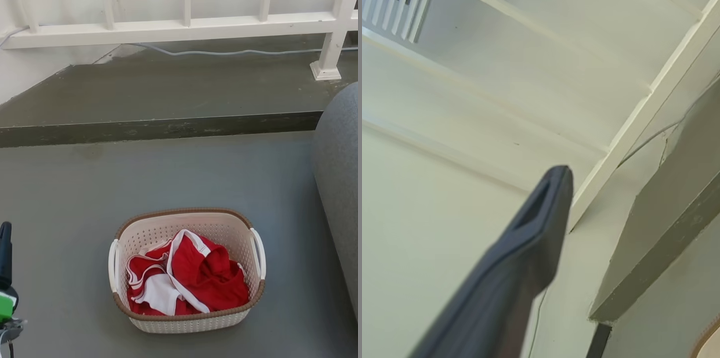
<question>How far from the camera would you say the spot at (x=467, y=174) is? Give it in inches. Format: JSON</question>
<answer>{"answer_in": 41.8}</answer>
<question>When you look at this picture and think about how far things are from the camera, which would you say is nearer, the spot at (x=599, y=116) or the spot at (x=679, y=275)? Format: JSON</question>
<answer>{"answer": "spot at (x=679, y=275)"}</answer>
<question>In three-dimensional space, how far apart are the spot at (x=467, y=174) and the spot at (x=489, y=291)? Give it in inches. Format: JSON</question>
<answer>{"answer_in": 39.3}</answer>
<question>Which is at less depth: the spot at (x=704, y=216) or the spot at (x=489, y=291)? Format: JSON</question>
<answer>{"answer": "spot at (x=489, y=291)"}</answer>
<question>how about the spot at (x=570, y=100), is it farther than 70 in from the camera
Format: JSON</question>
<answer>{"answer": false}</answer>
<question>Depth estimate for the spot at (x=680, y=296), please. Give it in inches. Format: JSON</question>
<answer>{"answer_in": 33.3}</answer>
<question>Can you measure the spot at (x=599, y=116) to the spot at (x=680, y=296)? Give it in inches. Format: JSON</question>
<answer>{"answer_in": 21.6}</answer>
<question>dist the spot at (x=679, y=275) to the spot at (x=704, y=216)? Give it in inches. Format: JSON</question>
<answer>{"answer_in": 6.2}</answer>
